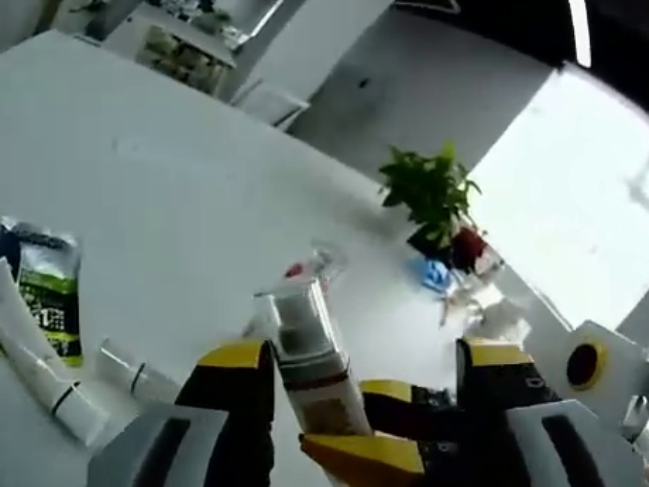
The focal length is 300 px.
How far is the surface at 347,277 from where the picture was taken?
roughly 623 mm
Is the surface at 250,64 nearer to the point the photo was taken from than the surface at 359,62?
yes
Is the surface at 350,191 at a shallower depth than the surface at 308,411?
no
checking depth order, the surface at 209,191 or the surface at 215,45 nearer the camera?
the surface at 209,191
So how far is the surface at 350,191 from the surface at 209,191?
roughly 724 mm
